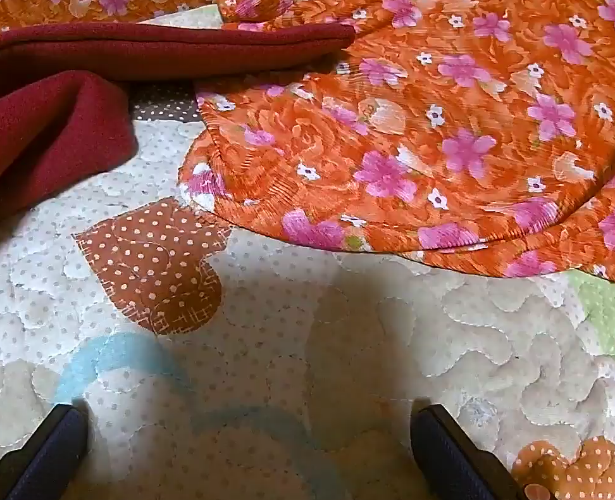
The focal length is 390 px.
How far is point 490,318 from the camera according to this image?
132mm

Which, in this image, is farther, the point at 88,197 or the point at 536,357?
the point at 88,197

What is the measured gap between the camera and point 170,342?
111 mm

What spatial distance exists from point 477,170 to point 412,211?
50 mm

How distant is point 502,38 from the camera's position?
19.4cm

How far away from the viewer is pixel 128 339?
0.109 meters

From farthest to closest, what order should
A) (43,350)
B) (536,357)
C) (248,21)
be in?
(248,21) > (536,357) > (43,350)

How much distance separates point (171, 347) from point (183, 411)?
2.1 centimetres

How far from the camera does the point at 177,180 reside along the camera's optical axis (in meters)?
0.157

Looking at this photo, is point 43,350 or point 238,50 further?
point 238,50

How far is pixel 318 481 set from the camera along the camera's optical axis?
91mm

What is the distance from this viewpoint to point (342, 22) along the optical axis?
9.06 inches

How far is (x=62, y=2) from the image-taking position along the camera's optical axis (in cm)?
24.5

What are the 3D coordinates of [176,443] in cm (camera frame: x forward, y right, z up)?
(9.2, -3.4, -5.2)

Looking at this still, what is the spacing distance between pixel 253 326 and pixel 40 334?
0.234ft

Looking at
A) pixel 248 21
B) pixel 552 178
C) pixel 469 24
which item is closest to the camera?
pixel 552 178

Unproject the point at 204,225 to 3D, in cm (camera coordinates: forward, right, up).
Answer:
(14.3, -3.8, 1.0)

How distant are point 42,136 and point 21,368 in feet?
0.309

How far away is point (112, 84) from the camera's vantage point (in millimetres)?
153

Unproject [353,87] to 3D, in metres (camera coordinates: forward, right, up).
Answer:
(0.216, 0.029, 0.096)

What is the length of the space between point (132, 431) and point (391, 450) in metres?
0.074

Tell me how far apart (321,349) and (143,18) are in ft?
1.156

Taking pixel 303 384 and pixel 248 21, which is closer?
pixel 303 384
